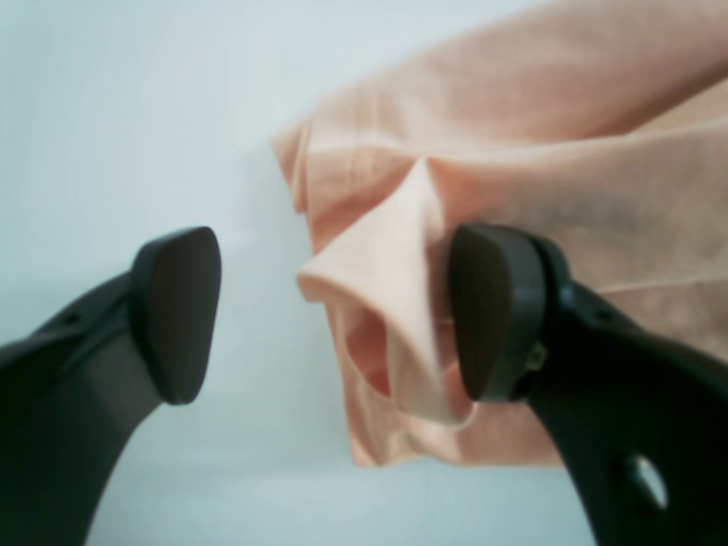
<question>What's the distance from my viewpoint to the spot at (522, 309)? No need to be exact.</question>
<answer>3in</answer>
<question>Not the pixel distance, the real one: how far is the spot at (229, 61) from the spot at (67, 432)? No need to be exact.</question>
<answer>6in</answer>
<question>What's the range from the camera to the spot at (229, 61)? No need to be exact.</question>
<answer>7in</answer>
